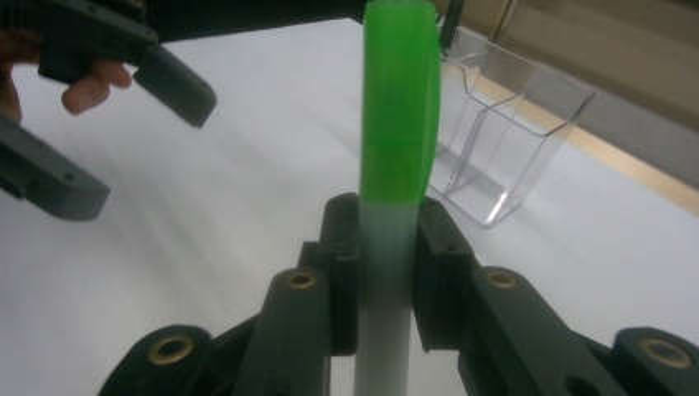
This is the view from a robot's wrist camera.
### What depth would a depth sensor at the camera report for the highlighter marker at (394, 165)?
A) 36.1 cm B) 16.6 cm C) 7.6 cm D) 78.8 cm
C)

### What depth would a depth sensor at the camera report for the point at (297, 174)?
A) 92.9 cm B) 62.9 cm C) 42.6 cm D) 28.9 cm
D)

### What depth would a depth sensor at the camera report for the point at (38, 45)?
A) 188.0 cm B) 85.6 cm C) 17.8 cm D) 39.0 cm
C)

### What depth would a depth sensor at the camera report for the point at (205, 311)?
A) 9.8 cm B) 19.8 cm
B)

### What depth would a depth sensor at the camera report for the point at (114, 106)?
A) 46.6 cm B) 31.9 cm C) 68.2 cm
B)

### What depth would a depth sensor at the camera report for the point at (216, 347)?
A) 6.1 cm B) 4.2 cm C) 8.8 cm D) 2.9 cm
A)

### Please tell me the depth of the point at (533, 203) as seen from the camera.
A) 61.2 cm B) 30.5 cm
B)

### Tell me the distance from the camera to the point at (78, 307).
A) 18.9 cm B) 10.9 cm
A)

